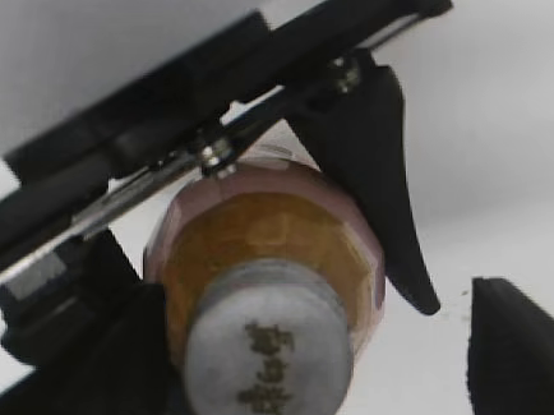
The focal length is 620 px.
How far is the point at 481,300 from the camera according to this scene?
10.9 centimetres

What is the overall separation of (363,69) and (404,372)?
0.225m

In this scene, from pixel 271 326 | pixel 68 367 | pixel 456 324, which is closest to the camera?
pixel 68 367

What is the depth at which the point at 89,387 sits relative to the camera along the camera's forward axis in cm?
8.6

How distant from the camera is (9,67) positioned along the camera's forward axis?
0.075 m

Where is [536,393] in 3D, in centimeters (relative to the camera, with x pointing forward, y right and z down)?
(8.7, 3.7, 2.7)

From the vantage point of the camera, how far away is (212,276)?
13.8cm

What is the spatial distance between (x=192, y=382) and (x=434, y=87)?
244 millimetres

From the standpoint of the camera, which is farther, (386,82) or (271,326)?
(386,82)

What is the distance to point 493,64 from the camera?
1.032 feet

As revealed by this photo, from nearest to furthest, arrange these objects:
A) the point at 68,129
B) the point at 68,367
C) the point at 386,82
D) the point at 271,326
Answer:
1. the point at 68,367
2. the point at 271,326
3. the point at 68,129
4. the point at 386,82

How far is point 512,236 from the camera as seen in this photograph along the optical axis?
330mm

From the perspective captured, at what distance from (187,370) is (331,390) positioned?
2.5 centimetres

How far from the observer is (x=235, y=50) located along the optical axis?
139mm

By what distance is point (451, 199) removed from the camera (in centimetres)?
32.5

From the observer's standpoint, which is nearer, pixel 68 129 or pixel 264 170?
pixel 68 129

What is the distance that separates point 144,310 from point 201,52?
0.056 meters

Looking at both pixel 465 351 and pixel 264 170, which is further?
pixel 465 351

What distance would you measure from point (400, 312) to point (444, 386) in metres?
0.050

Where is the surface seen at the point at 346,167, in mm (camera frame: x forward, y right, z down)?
(161, 18, -10)

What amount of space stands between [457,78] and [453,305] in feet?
0.399

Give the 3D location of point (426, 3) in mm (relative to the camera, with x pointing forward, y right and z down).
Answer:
(163, 40, -54)

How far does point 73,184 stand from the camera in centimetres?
14.0
